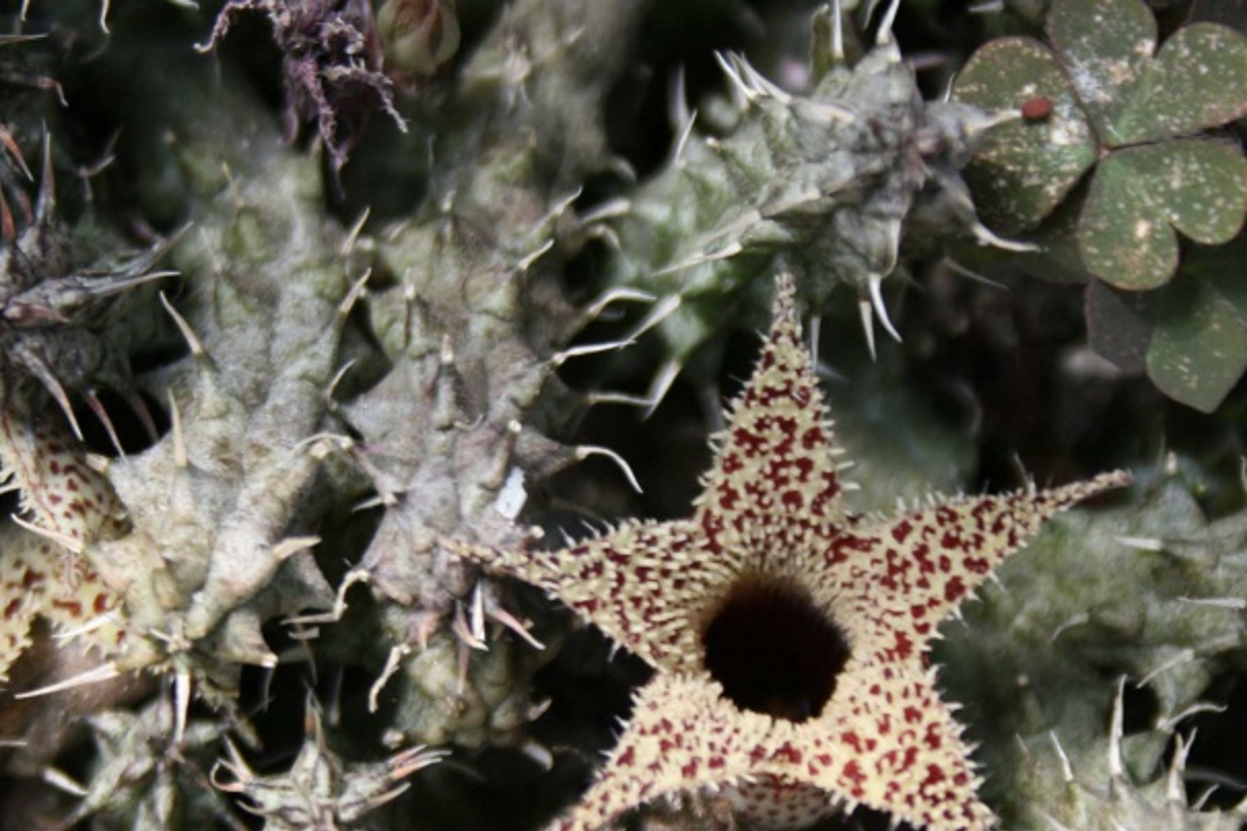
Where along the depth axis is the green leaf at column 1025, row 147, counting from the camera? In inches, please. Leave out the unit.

5.8

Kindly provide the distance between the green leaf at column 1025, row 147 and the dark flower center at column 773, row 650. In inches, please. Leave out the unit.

1.4

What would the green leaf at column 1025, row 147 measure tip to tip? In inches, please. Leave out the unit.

0.5

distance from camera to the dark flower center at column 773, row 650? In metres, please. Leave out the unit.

0.151

